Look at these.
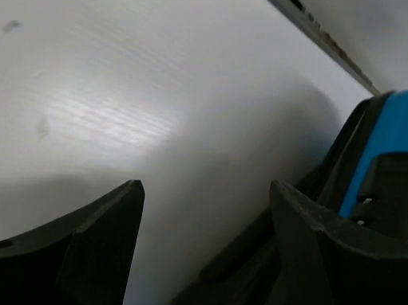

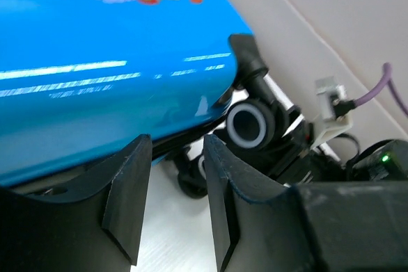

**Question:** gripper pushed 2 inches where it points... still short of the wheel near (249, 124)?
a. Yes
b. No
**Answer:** a. Yes

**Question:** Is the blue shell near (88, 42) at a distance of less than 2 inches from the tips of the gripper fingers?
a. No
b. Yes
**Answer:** a. No

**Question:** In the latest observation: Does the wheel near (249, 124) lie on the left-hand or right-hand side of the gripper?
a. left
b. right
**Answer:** b. right

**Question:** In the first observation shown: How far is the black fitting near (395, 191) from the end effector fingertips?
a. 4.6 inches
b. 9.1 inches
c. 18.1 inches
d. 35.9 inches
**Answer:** a. 4.6 inches

